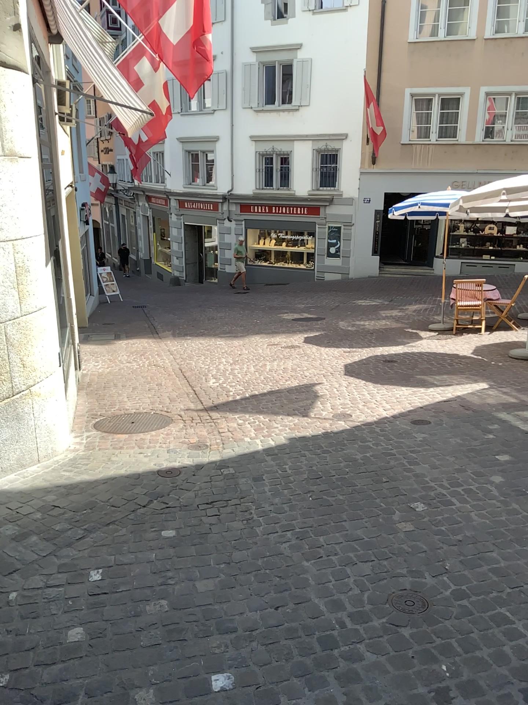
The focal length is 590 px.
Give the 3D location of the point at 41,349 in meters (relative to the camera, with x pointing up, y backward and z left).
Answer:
(0.00, -4.19, 1.60)

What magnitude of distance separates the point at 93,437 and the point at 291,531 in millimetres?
2075

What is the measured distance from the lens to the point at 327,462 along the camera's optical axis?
13.9 feet

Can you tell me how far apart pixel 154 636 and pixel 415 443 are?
2.70 meters

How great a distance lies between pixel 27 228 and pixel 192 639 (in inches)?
108

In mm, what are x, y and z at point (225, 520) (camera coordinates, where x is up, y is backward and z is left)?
(-994, -3432, 232)

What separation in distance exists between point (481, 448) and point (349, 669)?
8.39 feet

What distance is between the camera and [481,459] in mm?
4172

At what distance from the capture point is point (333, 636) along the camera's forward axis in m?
2.41

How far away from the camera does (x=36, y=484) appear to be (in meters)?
3.80

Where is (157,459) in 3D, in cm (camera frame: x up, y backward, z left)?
(-81, -436, 81)

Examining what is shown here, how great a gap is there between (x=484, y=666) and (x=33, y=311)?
337 centimetres

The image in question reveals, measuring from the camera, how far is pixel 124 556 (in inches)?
120

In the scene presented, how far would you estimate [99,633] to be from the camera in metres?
2.46

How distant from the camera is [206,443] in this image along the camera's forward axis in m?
4.72

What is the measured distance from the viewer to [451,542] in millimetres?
3086

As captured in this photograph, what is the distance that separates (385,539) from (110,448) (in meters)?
2.29

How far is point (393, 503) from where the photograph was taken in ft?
11.7
